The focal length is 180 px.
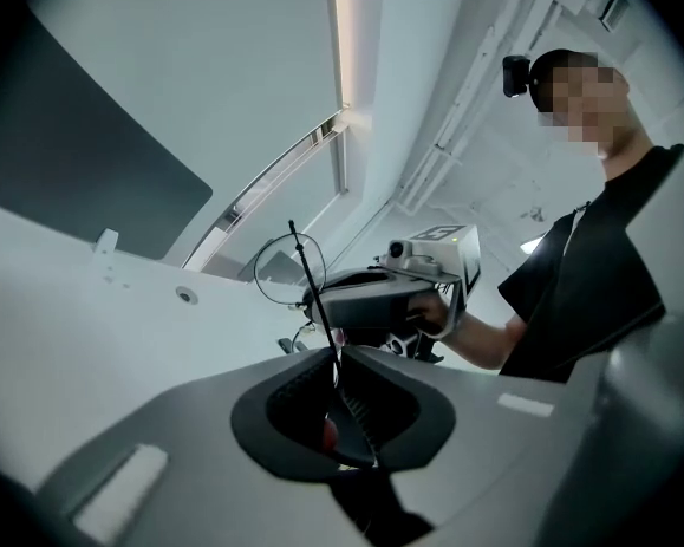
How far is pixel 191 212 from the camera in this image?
1.147ft

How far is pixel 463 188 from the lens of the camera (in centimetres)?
212.2

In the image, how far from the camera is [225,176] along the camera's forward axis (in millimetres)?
561

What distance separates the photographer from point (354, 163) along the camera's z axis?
120.4 centimetres

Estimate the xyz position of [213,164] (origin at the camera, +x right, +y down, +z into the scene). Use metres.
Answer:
(-0.459, -0.382, 0.485)

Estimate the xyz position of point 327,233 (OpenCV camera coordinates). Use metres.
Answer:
(-0.130, -0.368, 1.599)

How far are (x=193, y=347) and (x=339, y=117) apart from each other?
1.272m

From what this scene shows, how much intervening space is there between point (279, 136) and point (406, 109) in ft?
3.413

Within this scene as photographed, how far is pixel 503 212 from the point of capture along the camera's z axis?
193.1cm

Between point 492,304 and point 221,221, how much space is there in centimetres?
367.5

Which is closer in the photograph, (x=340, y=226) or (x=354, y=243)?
(x=340, y=226)

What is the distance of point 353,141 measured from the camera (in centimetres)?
98.9

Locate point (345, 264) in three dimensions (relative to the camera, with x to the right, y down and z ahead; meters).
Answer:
(0.052, -0.139, 2.605)

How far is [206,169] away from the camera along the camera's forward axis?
0.475 m

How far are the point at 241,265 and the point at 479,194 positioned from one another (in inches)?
116.75

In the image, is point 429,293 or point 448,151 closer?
point 429,293

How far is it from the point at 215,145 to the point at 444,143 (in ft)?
7.148

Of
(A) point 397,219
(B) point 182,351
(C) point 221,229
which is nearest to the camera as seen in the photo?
(B) point 182,351

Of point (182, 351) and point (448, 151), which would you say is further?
point (448, 151)

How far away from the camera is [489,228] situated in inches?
92.06

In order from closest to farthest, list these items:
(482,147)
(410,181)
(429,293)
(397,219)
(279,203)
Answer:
(429,293) < (279,203) < (482,147) < (410,181) < (397,219)

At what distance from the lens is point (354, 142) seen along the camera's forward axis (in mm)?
993

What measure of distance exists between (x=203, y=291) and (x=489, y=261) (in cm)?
370.0
